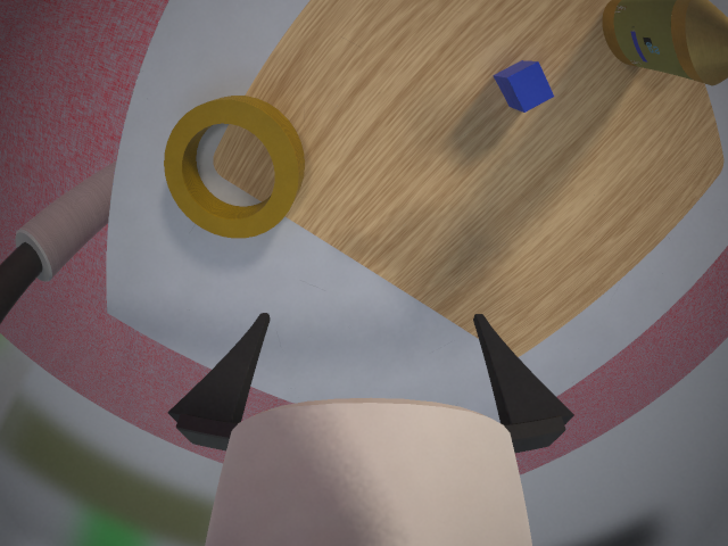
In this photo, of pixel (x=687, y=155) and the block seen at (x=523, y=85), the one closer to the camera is the block seen at (x=523, y=85).
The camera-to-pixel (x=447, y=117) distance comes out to 7.8 in.
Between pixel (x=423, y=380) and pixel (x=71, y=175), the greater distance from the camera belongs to pixel (x=71, y=175).
